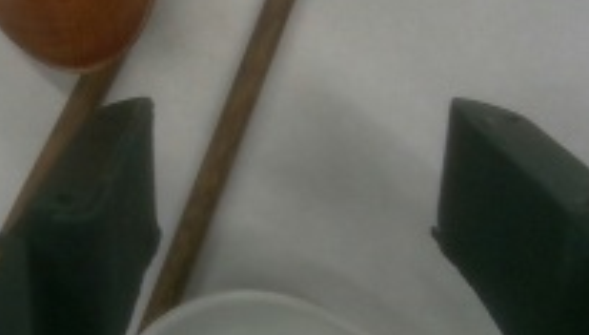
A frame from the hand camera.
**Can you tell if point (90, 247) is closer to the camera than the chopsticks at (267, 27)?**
yes

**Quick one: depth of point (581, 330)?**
About 7.7 centimetres.

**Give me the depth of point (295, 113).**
Point (295, 113) sits about 13.4 centimetres away.

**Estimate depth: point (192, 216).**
I'd say 13.4 centimetres.

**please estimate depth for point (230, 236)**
13.6 centimetres.

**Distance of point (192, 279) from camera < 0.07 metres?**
no

